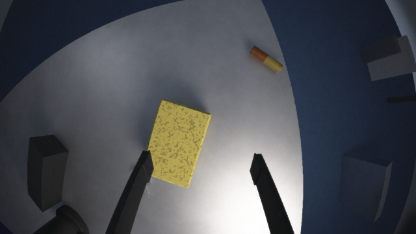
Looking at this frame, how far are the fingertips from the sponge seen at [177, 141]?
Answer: 7.2 centimeters
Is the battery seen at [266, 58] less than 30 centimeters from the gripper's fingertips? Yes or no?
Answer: Yes
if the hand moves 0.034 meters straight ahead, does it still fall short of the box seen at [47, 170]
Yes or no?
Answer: No
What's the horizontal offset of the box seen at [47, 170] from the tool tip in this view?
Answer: Left 25.7 centimeters
